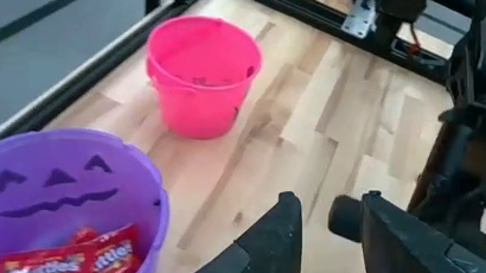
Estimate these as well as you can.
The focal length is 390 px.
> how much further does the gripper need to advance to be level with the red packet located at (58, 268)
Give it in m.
Around 0.20 m forward.
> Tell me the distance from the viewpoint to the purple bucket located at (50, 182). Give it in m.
Maybe 0.37 m.
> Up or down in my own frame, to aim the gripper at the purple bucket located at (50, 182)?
To aim directly at the purple bucket located at (50, 182), the end effector must shift, in its own frame, down.
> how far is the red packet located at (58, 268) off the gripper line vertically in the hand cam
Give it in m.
The red packet located at (58, 268) is 0.18 m down.
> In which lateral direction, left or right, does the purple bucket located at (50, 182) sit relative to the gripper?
It's left for the purple bucket located at (50, 182).
